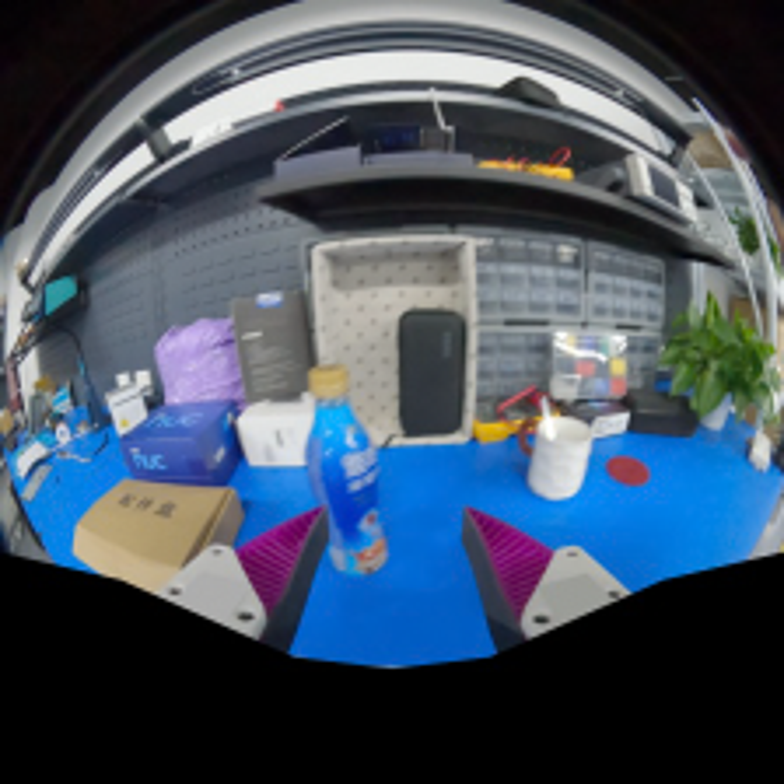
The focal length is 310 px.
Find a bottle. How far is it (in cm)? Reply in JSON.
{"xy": [344, 481], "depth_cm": 22.6}
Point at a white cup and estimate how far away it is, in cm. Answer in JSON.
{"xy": [561, 456], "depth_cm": 33.1}
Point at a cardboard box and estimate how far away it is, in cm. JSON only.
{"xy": [155, 526], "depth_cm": 23.3}
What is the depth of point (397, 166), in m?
0.335
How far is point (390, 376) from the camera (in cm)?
55.6
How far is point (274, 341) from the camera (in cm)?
50.1
